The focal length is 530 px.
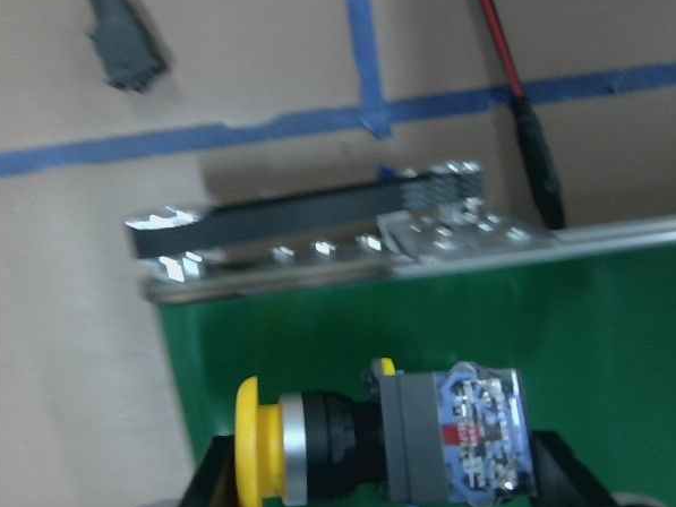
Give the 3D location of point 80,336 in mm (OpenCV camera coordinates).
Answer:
(-118, 38, 240)

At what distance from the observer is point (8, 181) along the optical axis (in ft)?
0.728

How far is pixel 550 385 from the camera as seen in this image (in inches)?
6.95

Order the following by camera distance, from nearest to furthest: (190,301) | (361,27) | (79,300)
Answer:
(190,301), (361,27), (79,300)

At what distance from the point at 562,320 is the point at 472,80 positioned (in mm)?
108

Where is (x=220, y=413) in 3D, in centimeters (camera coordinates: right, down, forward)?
(-3.9, 5.3, 17.3)

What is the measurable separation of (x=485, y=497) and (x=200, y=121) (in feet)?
0.571

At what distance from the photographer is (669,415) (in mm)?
183

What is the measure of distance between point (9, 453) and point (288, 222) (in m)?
0.197

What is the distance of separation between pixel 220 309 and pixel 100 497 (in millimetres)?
165

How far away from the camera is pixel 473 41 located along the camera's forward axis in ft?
0.714

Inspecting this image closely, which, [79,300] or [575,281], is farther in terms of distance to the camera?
[79,300]

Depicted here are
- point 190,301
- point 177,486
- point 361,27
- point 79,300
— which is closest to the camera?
point 190,301

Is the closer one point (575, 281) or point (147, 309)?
point (575, 281)

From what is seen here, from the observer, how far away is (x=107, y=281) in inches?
9.23

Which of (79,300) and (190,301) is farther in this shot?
(79,300)

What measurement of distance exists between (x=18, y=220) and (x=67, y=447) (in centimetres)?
11.2

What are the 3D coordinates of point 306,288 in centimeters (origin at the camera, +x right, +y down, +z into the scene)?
(-1.0, 1.1, 16.4)

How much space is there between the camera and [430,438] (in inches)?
5.54

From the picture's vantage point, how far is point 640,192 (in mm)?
237

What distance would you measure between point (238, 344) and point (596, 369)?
12.0 cm

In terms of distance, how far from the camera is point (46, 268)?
9.12 inches

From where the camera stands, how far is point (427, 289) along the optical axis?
0.543 ft
